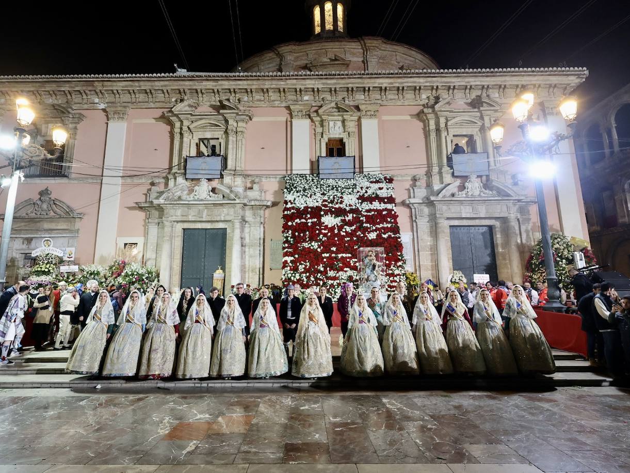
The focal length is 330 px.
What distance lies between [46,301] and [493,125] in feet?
53.1

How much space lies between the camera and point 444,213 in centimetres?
1299

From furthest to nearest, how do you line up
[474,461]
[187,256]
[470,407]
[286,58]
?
[286,58] > [187,256] > [470,407] > [474,461]

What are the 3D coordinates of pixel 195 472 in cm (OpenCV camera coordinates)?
(-103, 204, 282)

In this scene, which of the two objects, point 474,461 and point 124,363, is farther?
point 124,363

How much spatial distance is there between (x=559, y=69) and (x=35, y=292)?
64.9 feet

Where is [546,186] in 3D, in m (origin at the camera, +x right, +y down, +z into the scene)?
(9.38, -2.02, 13.68)

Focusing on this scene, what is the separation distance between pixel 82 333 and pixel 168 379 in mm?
1801

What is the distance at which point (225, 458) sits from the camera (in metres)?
3.07

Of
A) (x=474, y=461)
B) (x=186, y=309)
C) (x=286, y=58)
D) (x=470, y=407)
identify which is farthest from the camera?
(x=286, y=58)

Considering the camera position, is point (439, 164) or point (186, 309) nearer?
point (186, 309)

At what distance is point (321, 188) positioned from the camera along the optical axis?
43.5 feet

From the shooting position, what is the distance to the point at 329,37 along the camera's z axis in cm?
1871

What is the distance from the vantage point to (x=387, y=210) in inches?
517

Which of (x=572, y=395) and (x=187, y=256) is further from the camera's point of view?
(x=187, y=256)

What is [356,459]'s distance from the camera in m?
3.07

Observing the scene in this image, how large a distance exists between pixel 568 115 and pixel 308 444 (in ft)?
30.0

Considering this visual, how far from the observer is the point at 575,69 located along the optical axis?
44.4ft

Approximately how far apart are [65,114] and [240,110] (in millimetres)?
7445

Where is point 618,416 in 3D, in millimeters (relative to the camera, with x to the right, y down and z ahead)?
(3801, 2263, 4260)

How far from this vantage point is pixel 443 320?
643 cm

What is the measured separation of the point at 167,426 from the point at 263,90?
520 inches

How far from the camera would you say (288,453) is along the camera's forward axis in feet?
10.5
